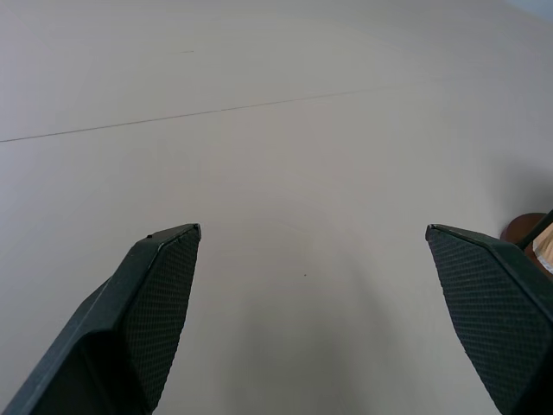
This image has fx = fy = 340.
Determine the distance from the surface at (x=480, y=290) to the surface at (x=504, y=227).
28.1 centimeters

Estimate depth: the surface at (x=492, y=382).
7.1 centimeters

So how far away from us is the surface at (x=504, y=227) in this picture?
30.5 centimeters

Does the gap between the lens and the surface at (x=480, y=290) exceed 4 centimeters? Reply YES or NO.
YES

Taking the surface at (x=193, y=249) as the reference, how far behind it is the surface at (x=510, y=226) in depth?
20.5 centimeters

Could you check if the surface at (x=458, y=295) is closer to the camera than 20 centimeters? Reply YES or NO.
YES

